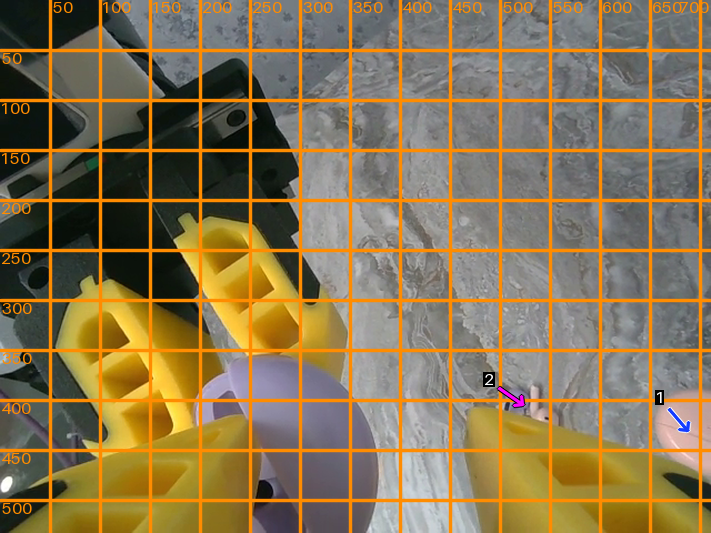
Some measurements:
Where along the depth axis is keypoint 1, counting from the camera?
Keypoint 1 has a depth from the camera of 0.253 m.
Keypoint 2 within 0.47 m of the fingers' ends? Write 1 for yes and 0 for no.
1
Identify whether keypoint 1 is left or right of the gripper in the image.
Compared with the jaws, keypoint 1 is off to the right.
